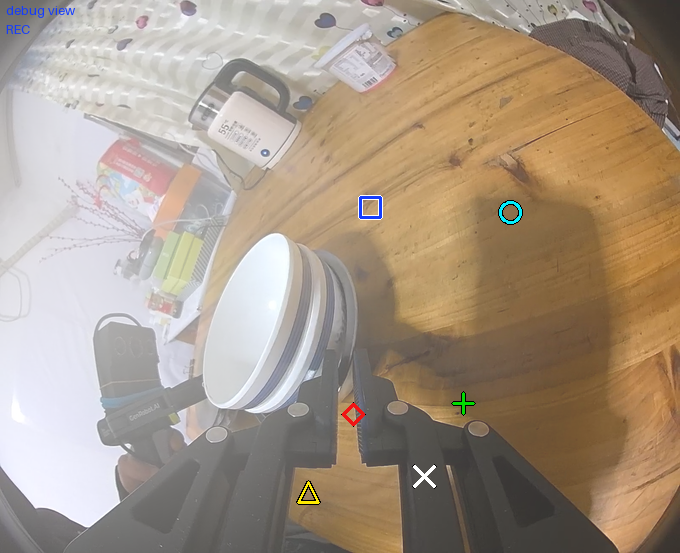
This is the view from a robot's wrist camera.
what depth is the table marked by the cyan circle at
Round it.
~0.12 meters

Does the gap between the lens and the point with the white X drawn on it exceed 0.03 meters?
yep

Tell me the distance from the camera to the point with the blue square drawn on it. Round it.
~0.22 meters

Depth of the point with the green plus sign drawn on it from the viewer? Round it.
~0.11 meters

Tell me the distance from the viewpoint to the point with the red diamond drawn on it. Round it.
~0.16 meters

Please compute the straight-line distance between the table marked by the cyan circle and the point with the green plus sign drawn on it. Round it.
~0.11 meters

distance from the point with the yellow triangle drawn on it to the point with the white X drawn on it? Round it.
~0.16 meters

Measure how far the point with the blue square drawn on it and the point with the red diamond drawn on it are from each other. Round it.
~0.17 meters

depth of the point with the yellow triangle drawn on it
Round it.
~0.16 meters

